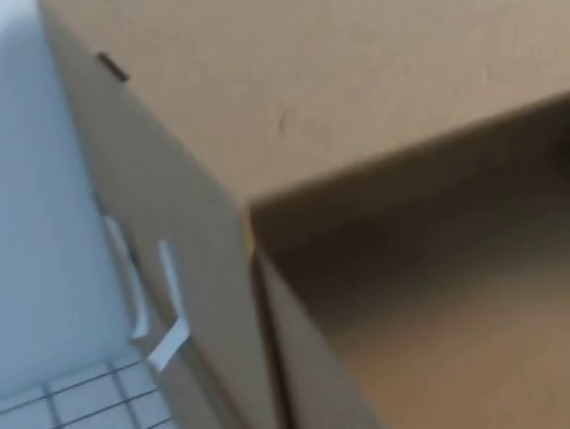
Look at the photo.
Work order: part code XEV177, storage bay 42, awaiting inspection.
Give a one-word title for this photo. Box
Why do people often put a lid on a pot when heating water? A lid keeps the heat in, so the water boils faster.
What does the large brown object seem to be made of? It seems to be made of cardboard.
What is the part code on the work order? The part code is XEV177.
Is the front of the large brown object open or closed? The front is open, showing a shadowy space inside.
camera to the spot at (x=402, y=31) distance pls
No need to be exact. I'd say 42 centimeters.
